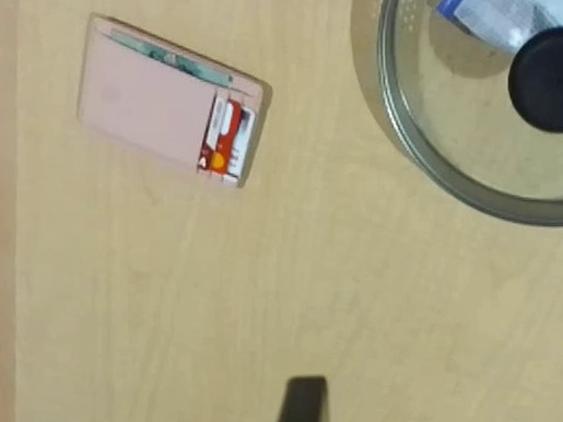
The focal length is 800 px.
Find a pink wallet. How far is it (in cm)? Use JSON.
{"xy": [168, 101], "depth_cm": 51.0}
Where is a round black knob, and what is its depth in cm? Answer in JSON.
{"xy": [562, 82], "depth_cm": 40.1}
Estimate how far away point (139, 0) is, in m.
0.490
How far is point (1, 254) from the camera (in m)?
0.615
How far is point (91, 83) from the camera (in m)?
0.515
